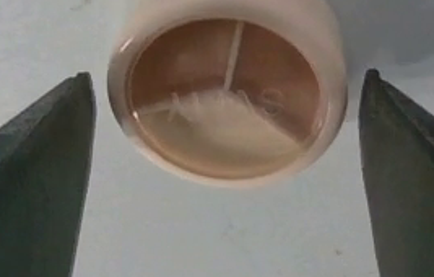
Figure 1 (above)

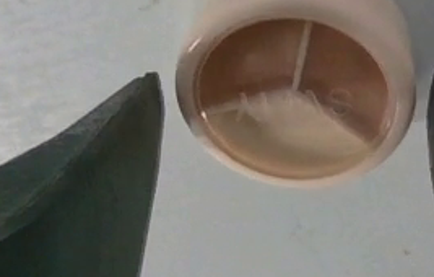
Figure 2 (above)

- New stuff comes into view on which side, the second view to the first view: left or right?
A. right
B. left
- A. right
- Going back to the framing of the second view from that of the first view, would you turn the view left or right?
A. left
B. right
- A. left
